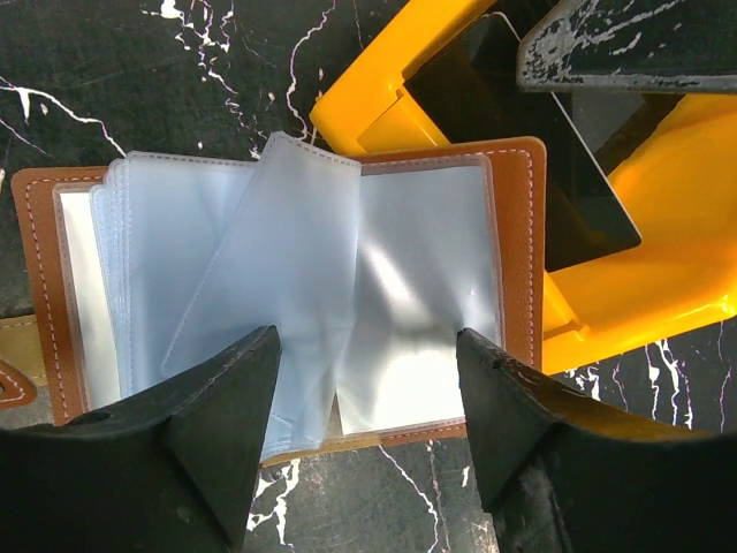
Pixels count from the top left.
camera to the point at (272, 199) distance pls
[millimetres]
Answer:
I'd estimate 127 millimetres.
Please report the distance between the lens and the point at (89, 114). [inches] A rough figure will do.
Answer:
Looks like 5 inches.
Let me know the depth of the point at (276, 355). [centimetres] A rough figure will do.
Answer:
The camera is 14 centimetres from the point at (276, 355).
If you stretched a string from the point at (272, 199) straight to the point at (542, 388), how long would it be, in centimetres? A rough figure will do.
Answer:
About 9 centimetres, straight-line.
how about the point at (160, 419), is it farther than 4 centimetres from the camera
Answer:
yes
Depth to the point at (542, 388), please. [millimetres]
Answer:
93 millimetres, roughly.
